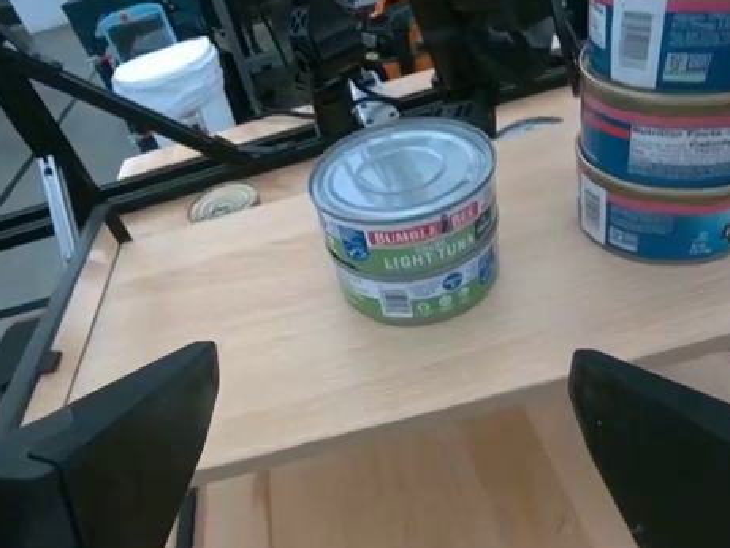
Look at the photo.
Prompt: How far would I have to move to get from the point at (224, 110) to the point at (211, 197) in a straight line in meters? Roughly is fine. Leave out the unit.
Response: 1.95

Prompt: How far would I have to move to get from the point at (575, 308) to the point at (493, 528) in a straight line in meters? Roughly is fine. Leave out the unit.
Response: 0.16

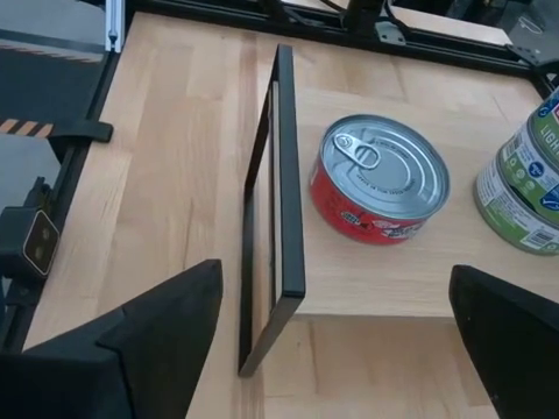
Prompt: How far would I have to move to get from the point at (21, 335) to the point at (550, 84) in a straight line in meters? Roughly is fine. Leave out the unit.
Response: 0.88

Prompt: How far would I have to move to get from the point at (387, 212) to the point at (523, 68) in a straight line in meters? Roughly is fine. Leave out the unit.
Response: 0.69

